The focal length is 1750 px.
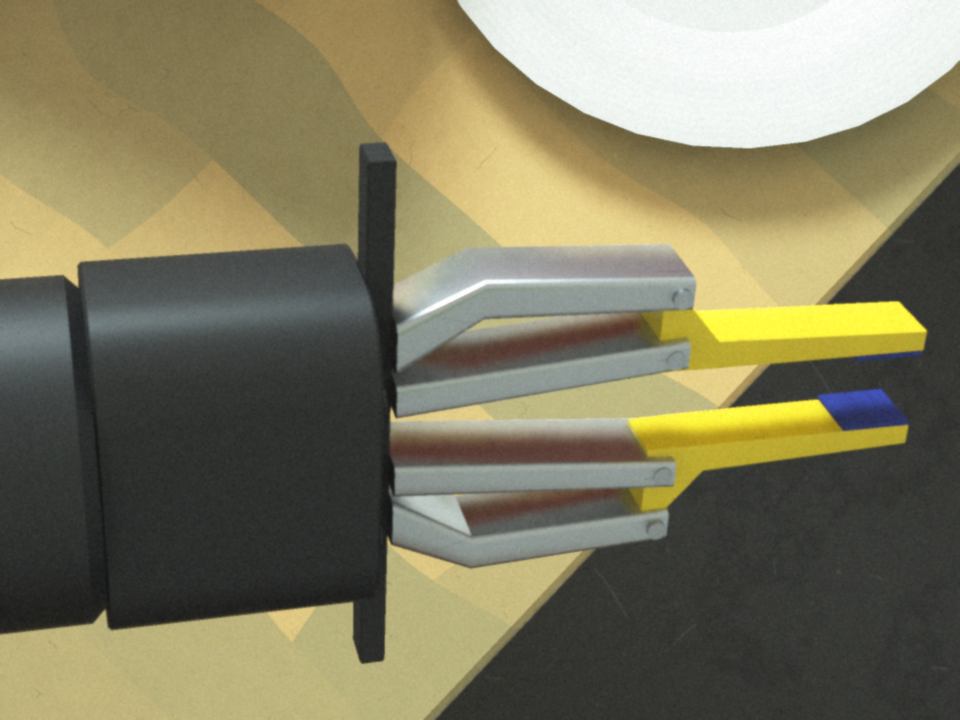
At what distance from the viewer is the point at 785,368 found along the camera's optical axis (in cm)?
125.8

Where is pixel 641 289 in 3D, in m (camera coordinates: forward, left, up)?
(0.370, -0.034, 0.015)

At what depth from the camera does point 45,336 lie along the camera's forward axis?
338mm

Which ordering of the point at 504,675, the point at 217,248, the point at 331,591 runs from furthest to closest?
the point at 504,675, the point at 217,248, the point at 331,591

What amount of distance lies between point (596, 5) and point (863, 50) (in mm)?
98

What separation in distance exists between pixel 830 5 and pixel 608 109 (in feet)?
0.31

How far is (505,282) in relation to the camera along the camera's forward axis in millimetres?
362

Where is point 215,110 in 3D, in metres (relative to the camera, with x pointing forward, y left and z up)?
(0.636, 0.096, 0.091)

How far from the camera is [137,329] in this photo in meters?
0.34

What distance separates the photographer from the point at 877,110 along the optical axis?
0.62 metres

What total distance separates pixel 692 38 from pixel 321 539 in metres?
0.34

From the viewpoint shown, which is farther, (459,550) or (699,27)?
(699,27)

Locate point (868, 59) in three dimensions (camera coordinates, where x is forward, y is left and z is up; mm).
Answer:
(630, -140, 108)

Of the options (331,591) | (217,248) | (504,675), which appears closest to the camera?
(331,591)

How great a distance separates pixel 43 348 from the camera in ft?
1.10

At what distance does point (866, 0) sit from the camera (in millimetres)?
641

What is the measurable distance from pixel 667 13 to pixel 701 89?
0.116 ft

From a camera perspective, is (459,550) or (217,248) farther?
(217,248)

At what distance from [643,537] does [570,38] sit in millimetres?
276

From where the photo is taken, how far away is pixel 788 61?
2.074 ft

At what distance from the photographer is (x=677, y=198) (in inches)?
24.81

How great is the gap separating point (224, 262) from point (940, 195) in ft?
3.32

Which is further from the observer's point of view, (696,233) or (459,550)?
(696,233)
